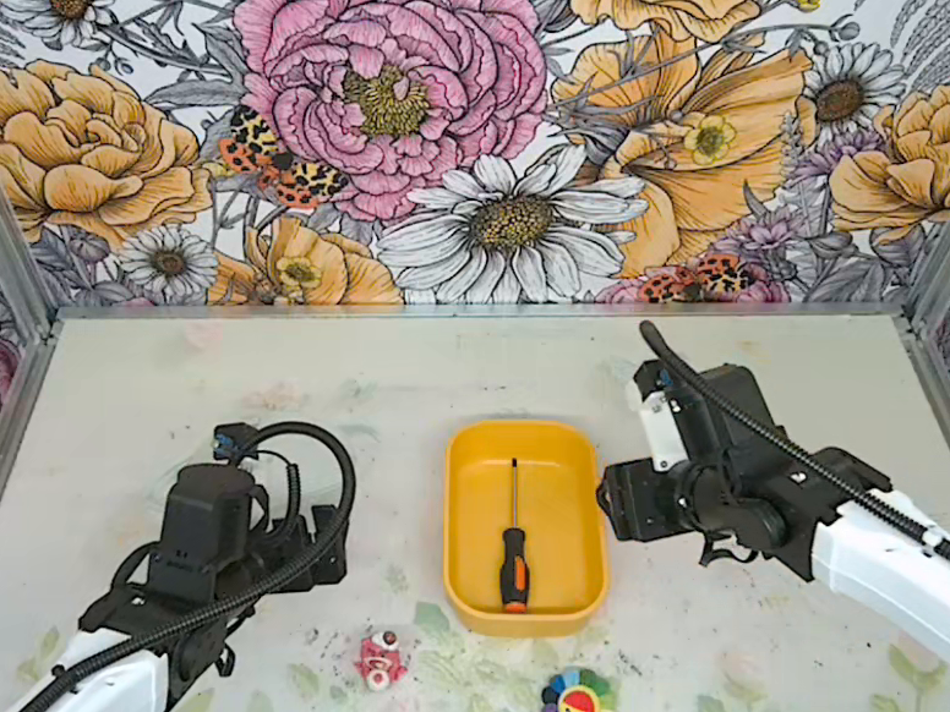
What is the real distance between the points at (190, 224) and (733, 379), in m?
0.768
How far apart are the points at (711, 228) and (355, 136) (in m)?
0.464
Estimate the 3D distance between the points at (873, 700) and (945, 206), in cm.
62.9
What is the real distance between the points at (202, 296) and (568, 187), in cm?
51.7
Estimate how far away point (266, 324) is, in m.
1.245
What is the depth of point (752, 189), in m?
1.142
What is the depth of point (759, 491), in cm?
61.8
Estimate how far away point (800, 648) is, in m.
0.935
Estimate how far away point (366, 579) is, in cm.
98.7
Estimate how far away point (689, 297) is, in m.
1.281
